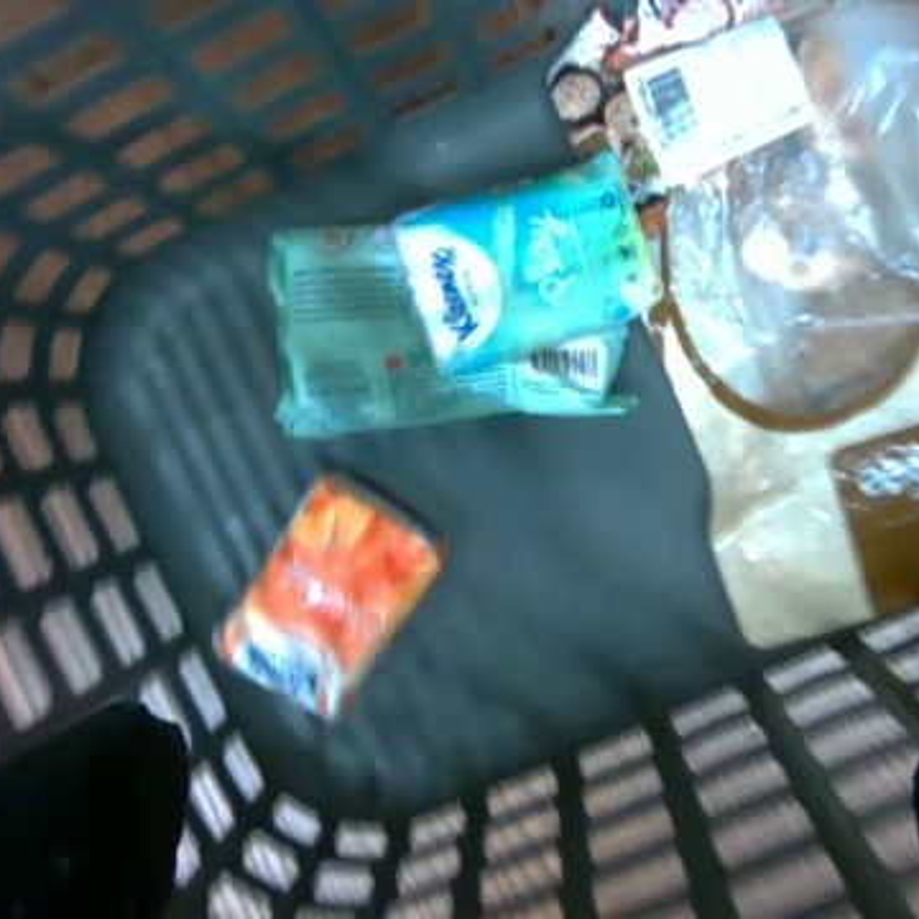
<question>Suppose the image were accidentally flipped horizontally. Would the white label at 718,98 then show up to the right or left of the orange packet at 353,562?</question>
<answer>left</answer>
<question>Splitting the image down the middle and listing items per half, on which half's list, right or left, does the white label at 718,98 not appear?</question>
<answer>left</answer>
